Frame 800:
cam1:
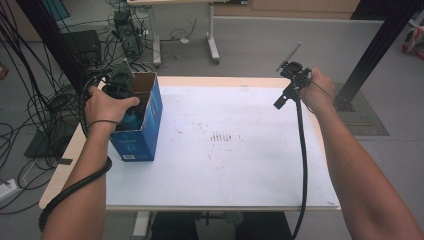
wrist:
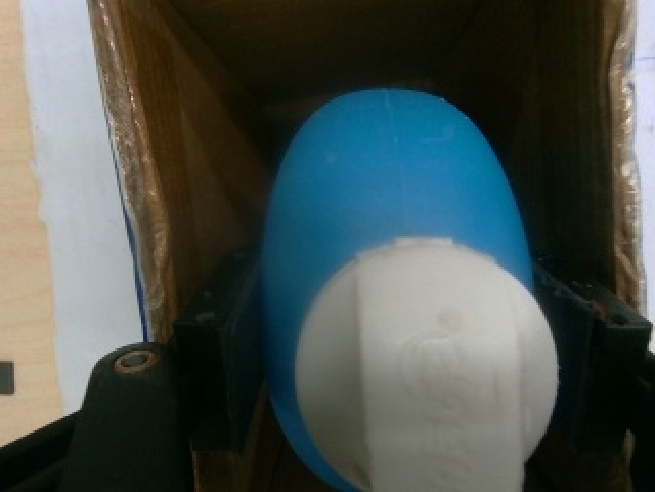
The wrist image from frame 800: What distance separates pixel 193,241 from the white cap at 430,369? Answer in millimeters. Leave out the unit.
55
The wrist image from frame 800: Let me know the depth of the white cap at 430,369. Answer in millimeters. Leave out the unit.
52
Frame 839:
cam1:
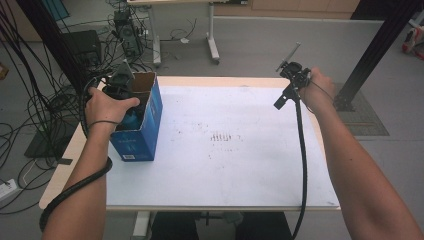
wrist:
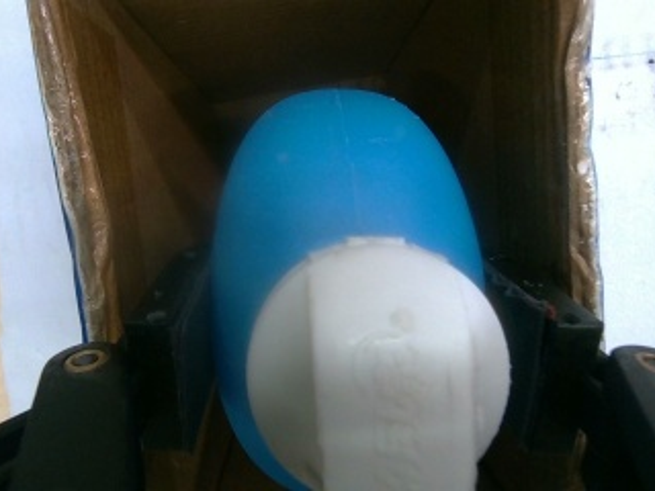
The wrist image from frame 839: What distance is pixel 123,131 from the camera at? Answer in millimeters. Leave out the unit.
100
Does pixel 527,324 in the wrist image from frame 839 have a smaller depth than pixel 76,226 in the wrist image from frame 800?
yes
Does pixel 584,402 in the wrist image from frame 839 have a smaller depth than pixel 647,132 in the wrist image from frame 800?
yes
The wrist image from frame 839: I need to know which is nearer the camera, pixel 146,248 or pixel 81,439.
pixel 81,439
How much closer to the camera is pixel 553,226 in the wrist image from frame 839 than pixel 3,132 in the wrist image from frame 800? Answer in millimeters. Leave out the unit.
171
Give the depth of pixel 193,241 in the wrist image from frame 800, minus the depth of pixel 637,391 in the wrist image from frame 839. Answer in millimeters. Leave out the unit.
25
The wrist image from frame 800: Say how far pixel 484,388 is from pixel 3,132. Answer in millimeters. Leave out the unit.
306
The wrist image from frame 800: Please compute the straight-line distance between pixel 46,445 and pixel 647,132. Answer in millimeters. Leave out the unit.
292
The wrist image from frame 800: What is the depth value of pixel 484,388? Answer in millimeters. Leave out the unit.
51
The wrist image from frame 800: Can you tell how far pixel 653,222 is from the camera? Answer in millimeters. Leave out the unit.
240
